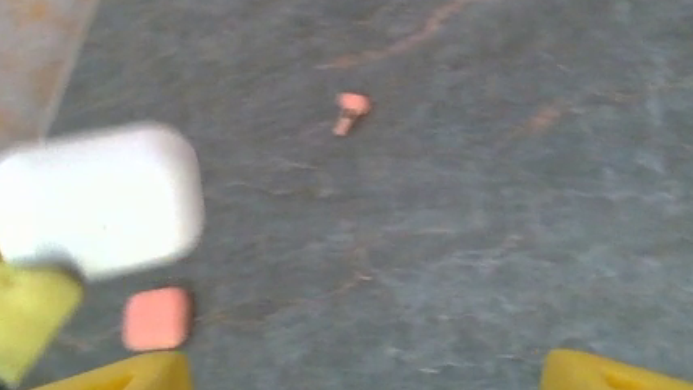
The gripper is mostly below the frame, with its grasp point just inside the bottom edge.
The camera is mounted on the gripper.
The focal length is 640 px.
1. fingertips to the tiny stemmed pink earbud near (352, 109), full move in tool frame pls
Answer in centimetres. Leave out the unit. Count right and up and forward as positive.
-0.8, -10.1, 34.0
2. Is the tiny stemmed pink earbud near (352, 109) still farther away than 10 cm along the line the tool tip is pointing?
yes
